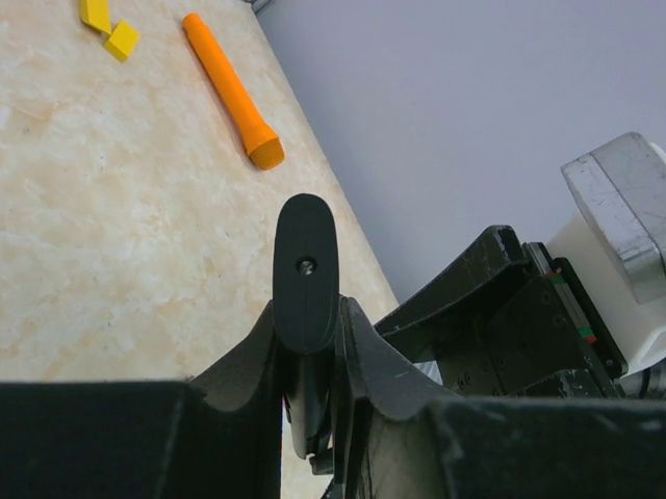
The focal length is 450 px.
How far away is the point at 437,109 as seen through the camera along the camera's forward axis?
2.665 feet

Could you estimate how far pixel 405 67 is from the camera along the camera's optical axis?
0.82 m

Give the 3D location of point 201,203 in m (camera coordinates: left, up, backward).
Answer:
(0.149, 0.052, -0.503)

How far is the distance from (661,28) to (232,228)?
682 mm

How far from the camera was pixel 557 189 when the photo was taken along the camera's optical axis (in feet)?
2.53

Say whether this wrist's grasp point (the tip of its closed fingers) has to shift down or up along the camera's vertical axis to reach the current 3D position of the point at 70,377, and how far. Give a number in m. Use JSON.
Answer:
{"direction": "down", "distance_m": 0.072}

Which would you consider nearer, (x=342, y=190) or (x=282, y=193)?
(x=282, y=193)

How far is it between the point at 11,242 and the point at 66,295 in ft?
0.17

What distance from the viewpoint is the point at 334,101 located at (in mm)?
880

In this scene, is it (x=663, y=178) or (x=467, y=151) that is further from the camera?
(x=467, y=151)

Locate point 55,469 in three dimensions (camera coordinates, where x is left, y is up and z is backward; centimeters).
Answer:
(1.9, -1.5, -2.9)

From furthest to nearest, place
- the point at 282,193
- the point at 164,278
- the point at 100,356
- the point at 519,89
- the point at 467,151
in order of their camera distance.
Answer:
the point at 467,151 → the point at 519,89 → the point at 282,193 → the point at 164,278 → the point at 100,356

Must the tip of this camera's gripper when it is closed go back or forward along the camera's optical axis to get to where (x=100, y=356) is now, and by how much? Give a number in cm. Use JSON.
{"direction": "forward", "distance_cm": 18.7}

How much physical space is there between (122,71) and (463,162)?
57.6 centimetres

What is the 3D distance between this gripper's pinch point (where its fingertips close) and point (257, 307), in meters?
0.38

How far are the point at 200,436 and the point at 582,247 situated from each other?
0.565 feet

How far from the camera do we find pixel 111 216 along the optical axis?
1.292 feet

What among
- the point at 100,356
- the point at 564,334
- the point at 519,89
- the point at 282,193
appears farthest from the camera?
the point at 519,89

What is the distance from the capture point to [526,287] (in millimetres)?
186

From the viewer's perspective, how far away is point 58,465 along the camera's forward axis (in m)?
0.03

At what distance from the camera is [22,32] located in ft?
1.27

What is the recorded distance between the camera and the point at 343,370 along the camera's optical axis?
0.10 m

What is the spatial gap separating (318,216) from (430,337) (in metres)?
0.14

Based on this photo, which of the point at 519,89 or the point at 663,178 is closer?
the point at 663,178

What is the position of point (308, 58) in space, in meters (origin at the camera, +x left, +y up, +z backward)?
(0.049, 0.375, -0.880)

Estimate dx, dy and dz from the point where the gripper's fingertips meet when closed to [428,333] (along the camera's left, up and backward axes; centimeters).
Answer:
(-5.1, -2.1, -6.7)

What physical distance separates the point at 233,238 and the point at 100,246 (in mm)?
174
